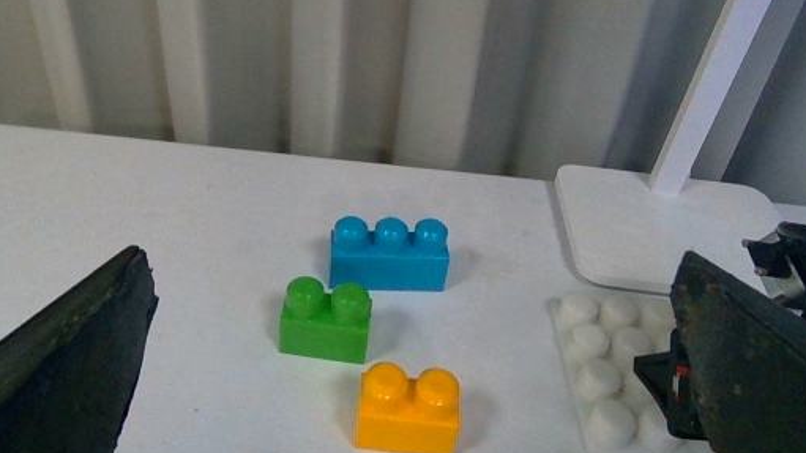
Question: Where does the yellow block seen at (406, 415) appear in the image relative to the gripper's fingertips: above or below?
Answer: The yellow block seen at (406, 415) appears below the gripper's fingertips in the image.

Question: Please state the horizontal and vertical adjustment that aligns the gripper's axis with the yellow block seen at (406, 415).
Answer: It's 1.0 inches to the right and 10.3 inches down in the gripper's frame.

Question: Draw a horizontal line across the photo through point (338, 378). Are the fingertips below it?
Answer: No.

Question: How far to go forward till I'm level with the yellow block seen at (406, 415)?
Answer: I'd say 6.7 inches.

